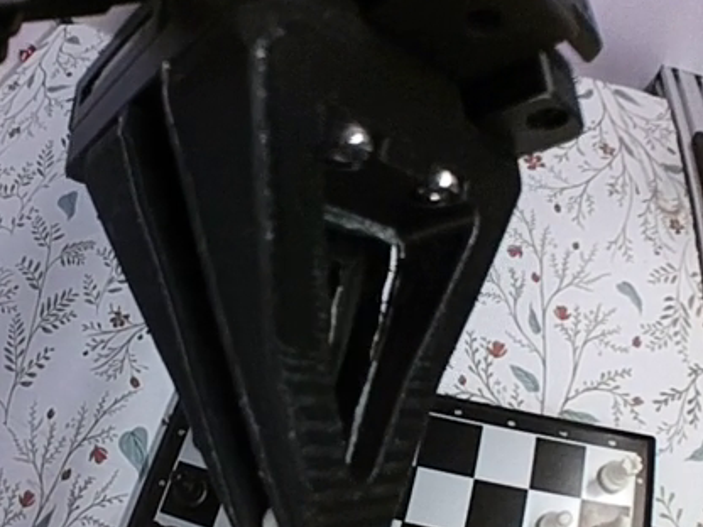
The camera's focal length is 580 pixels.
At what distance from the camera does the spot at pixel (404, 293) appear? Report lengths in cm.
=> 10.4
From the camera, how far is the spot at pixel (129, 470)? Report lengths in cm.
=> 30.6
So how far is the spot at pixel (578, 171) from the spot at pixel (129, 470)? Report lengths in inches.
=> 15.8
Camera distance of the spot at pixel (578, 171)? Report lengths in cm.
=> 44.9
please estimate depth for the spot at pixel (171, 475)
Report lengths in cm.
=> 28.7
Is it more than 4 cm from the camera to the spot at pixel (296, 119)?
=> yes
